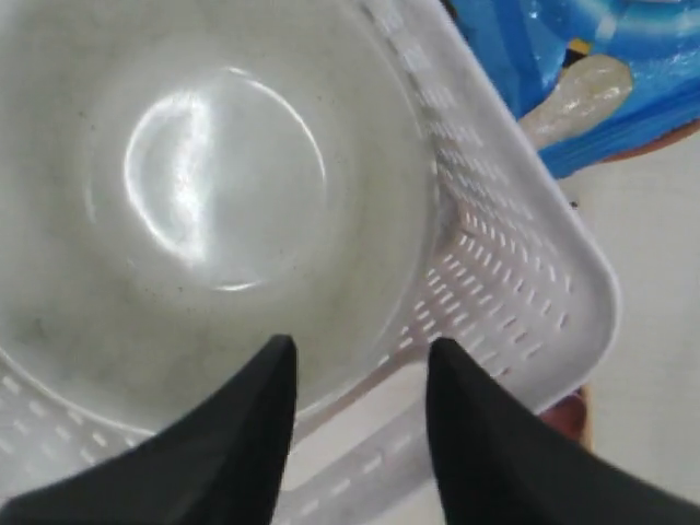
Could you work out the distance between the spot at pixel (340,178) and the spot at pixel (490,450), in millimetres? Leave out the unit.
121
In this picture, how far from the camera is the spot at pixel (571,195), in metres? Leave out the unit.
0.193
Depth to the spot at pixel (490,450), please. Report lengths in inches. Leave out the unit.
3.0
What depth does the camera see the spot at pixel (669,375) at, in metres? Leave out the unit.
0.212
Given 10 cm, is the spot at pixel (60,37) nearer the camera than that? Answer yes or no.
no
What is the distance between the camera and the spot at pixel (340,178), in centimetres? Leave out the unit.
18.4
